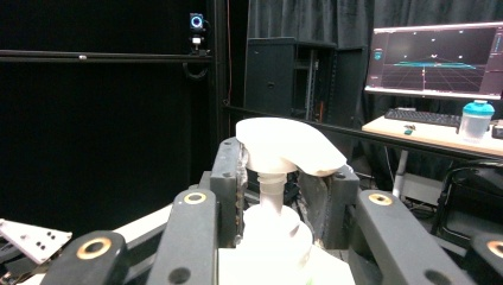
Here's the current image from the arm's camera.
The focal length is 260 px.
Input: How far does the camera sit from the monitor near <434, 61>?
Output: 130.8 cm.
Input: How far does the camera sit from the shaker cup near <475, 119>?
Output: 96.1 cm.
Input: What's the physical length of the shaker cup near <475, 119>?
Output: 16.0 cm.
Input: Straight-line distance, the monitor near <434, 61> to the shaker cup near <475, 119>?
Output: 48.7 cm.
